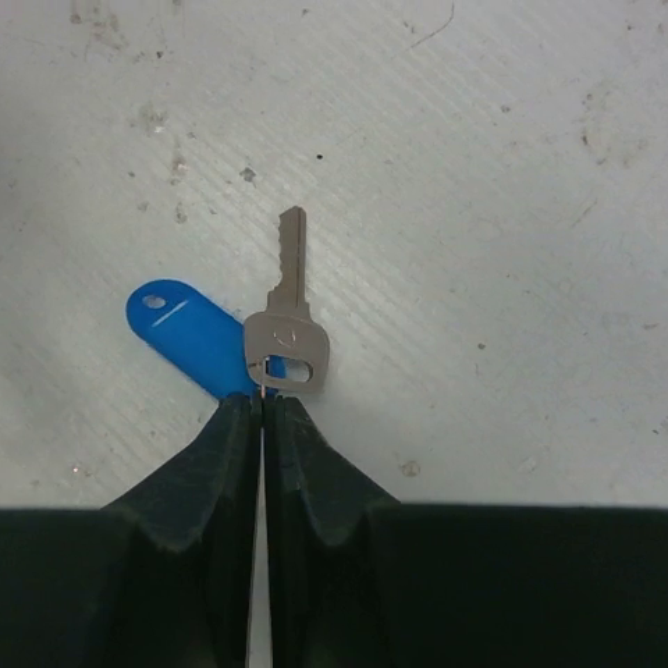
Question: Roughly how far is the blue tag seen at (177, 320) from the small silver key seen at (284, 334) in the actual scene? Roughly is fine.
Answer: Best guess: 1 inch.

